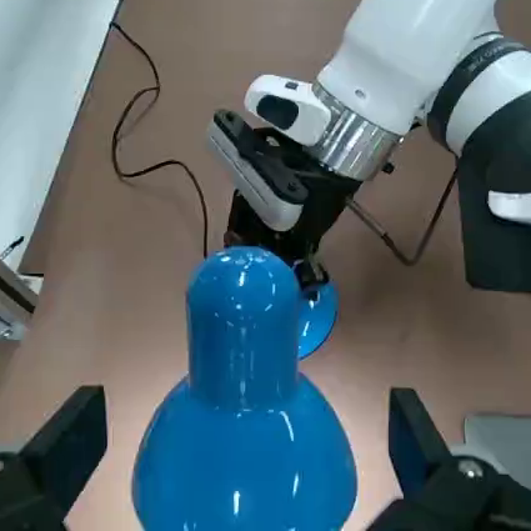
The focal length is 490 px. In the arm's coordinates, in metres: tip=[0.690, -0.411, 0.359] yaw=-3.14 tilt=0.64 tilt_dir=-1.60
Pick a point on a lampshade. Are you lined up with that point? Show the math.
Lampshade: at (245, 432)
Spot straight below the gripper: (251, 402)
Gap right in the image ≈ -0.002 m
Gap up in the image ≈ -0.010 m
Image right, in the arm's axes = (cos(yaw), sin(yaw)) = (cos(-3.14), sin(-3.14)) = (-1.000, -0.002)
Image up, in the arm's axes = (-sin(yaw), cos(yaw)) = (0.002, -1.000)
Move = gap right · image right + gap up · image up = -0.002 · (-1.000, -0.002) + (-0.010) · (0.002, -1.000) = (0.002, 0.010) m
Target = tip + move = (0.690, -0.411) + (0.002, 0.010) = (0.692, -0.401) m
Length of the move = √(0.002² + 0.010²) = 0.010 m
Lined up (within 0.02 m)? 0.010 < 0.02, so yes
